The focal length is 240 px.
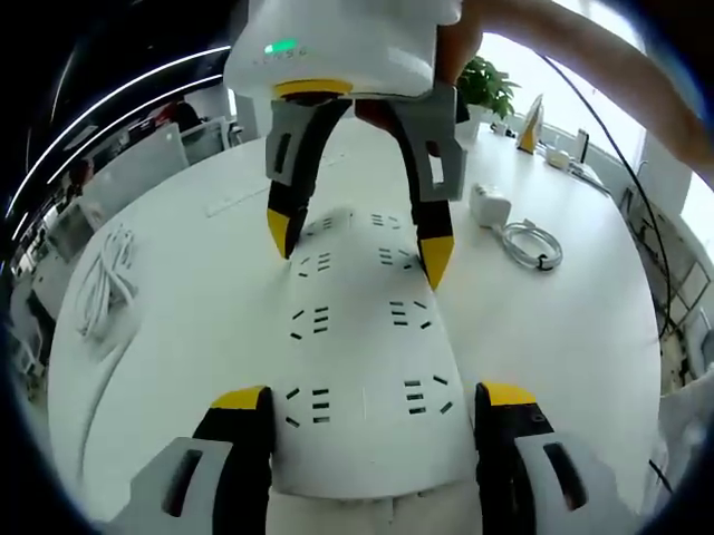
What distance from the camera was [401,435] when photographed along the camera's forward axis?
0.077m

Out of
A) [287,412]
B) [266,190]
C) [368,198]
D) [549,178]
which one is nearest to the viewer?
[287,412]

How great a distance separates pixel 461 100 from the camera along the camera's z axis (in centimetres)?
9.0

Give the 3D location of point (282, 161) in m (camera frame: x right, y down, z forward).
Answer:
(-0.052, -0.073, 0.128)

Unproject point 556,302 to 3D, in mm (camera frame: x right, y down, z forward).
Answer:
(165, 21, 156)

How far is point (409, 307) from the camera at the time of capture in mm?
126

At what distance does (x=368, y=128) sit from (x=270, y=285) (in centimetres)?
70.7

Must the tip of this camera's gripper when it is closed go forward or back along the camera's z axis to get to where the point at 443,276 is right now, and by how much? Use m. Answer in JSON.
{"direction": "forward", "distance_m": 0.056}

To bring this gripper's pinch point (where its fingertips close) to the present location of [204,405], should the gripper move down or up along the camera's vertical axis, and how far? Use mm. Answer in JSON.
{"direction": "down", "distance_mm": 29}

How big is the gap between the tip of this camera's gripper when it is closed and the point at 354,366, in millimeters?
26

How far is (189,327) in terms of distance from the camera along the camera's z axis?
147 mm

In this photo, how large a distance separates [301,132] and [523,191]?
38.3 cm

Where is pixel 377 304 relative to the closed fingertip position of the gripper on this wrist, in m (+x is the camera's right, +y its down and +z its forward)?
(0.008, -0.036, 0.000)

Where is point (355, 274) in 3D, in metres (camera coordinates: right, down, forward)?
(-0.007, -0.002, 0.139)

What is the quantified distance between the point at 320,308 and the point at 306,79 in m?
0.107

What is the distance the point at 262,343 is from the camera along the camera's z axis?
0.463 ft

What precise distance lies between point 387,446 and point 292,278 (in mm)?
116

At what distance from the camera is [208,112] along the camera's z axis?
122.41 inches

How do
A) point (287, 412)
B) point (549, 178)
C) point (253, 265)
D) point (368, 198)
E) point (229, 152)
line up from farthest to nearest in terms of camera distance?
point (229, 152) > point (549, 178) > point (368, 198) > point (253, 265) > point (287, 412)

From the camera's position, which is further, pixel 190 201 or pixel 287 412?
pixel 190 201

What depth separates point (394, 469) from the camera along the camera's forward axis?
0.066m

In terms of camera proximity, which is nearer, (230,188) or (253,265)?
(253,265)

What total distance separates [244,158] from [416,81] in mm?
594

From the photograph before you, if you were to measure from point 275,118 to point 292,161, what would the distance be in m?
0.031

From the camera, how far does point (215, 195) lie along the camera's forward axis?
33.2 cm

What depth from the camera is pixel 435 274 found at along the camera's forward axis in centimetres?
15.1
